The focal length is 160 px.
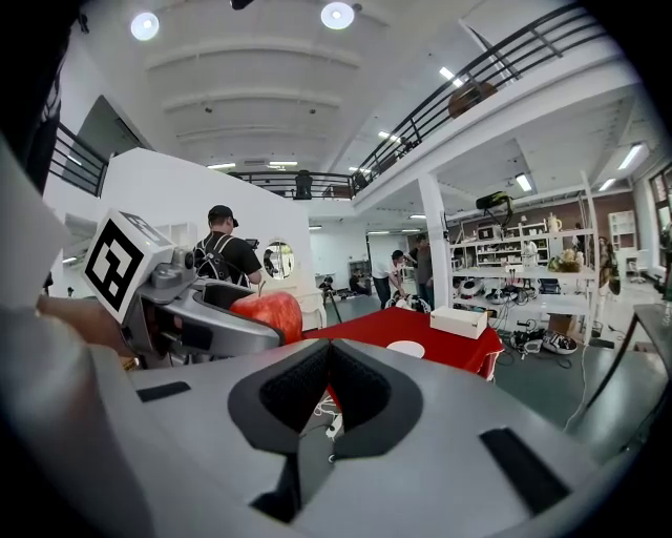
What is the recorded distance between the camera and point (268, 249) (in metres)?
2.175

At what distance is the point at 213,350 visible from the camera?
10.3 cm

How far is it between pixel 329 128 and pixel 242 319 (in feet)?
20.690

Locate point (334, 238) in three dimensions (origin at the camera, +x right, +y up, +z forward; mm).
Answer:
(9, 902, 5396)

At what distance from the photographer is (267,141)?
187.38 inches

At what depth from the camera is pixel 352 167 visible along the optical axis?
6741mm

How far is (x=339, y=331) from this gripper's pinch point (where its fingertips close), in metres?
0.831

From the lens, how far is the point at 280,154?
571.3 cm

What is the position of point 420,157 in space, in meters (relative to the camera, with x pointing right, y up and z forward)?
(1.401, 1.740, 2.108)

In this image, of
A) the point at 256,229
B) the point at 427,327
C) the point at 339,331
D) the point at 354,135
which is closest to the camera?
the point at 427,327

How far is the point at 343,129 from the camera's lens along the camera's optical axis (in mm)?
4241

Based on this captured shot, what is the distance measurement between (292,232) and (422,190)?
222.9 centimetres

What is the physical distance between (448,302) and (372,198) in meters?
2.756

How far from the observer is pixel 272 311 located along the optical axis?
5.69 inches

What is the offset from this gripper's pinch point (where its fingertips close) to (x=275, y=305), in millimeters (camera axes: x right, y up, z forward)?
(-51, 12, 44)

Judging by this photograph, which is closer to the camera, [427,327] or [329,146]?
[427,327]

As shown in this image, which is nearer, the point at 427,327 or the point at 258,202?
the point at 427,327

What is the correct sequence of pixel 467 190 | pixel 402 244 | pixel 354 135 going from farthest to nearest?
pixel 402 244
pixel 354 135
pixel 467 190

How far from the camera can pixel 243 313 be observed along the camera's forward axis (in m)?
0.139

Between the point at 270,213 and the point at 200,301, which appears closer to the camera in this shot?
the point at 200,301

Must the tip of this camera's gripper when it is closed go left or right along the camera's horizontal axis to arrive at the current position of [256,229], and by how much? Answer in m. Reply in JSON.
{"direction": "left", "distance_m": 1.044}

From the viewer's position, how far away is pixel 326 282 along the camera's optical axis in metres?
4.684

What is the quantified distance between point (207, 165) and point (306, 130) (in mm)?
4495

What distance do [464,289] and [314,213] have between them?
3.608m

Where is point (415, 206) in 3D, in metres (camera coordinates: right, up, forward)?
(2.627, 1.873, 4.663)

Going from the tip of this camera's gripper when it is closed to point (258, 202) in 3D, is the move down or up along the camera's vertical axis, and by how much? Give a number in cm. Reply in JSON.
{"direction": "up", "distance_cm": 91.8}

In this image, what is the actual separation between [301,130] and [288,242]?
4.786 metres
